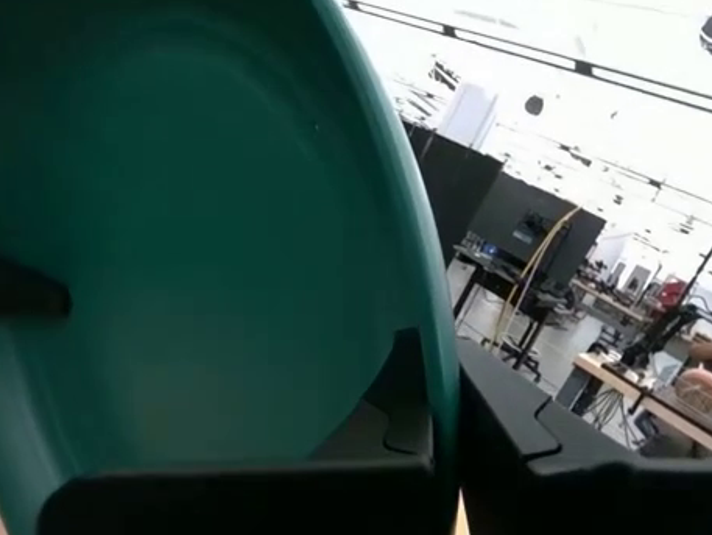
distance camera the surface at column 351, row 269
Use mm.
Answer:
About 127 millimeters from the camera.
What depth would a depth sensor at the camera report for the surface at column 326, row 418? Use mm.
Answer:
Estimated at 137 millimeters.
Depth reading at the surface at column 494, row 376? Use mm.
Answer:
Close to 82 millimeters.
